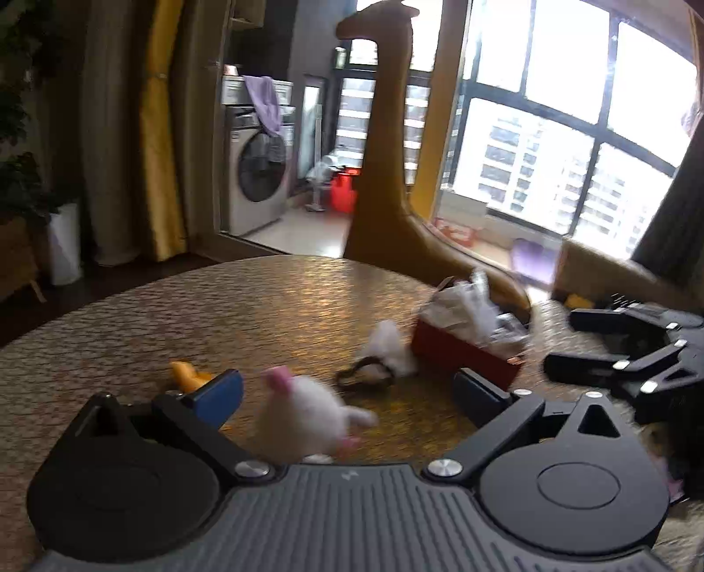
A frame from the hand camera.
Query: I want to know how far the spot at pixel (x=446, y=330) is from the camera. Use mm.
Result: 451 millimeters
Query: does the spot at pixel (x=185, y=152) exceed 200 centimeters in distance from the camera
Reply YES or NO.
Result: NO
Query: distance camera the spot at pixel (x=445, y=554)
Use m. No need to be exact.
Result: 0.04 meters
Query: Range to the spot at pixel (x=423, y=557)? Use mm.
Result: 35 millimeters
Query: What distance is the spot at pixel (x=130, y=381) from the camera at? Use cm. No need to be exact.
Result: 37 centimeters
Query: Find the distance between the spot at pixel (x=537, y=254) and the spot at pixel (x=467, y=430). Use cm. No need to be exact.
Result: 227 centimeters
